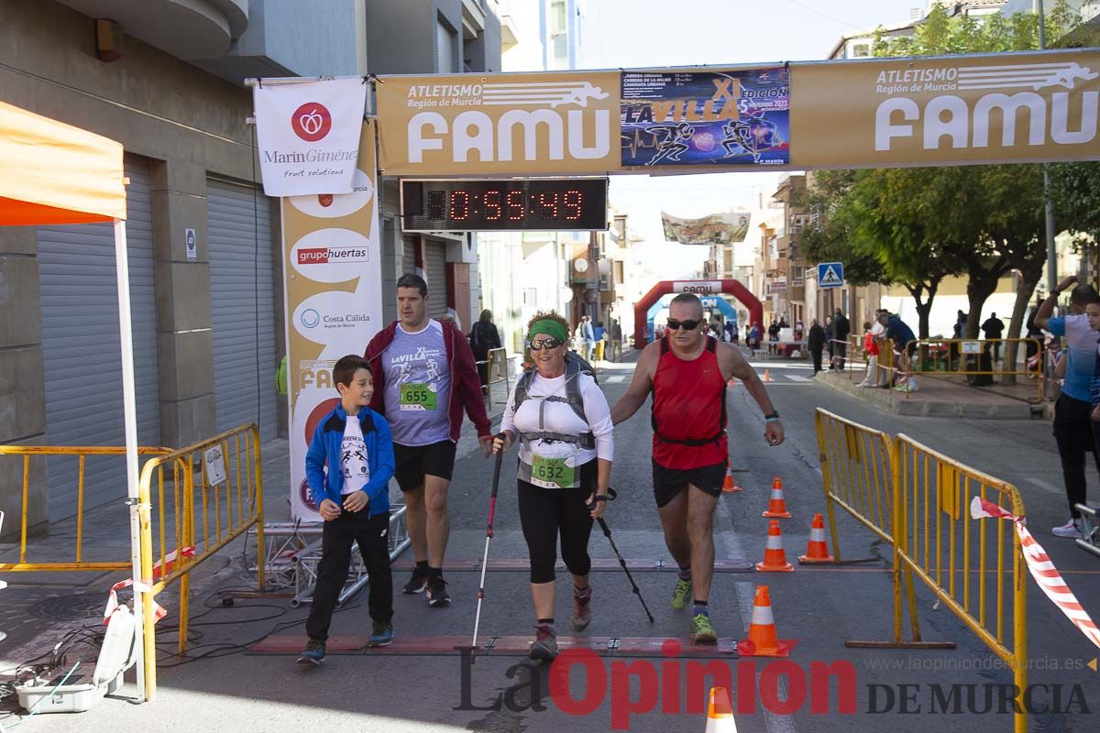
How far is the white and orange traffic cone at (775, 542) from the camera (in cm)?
771.9
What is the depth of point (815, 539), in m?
7.953
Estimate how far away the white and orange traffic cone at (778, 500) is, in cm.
953.9
